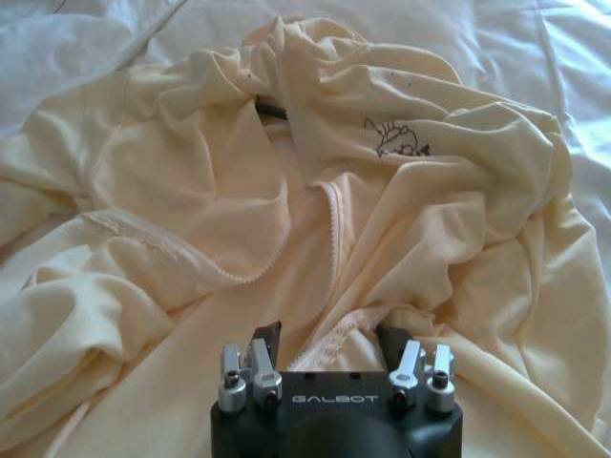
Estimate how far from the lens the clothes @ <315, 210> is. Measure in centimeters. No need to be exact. Looks like 28 centimeters.
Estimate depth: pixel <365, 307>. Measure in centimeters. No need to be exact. About 22 centimeters.
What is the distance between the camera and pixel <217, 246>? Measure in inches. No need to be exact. It's about 11 inches away.
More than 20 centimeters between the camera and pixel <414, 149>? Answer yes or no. Yes.
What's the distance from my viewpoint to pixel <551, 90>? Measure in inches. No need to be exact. Approximately 14 inches.
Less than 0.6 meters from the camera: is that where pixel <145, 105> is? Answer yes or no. Yes.
